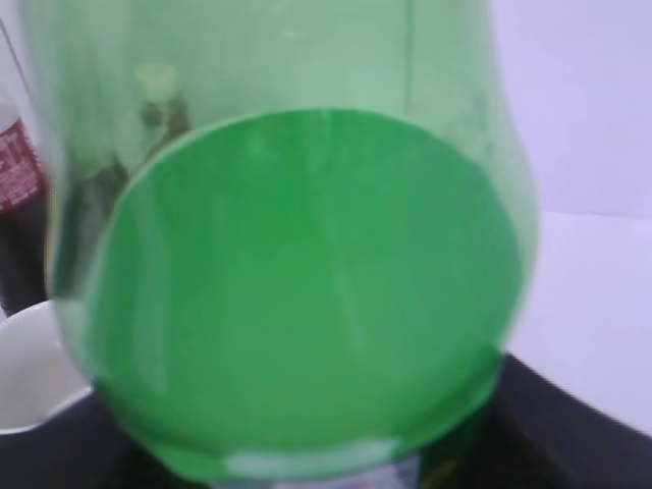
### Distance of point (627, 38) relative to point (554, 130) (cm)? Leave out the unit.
8.3

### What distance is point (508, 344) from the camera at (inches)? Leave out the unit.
12.9

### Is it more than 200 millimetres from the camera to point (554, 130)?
Yes.

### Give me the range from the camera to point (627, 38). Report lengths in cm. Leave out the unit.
36.4

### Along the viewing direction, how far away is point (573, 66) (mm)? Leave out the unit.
385

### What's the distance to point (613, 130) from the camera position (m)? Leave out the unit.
0.407

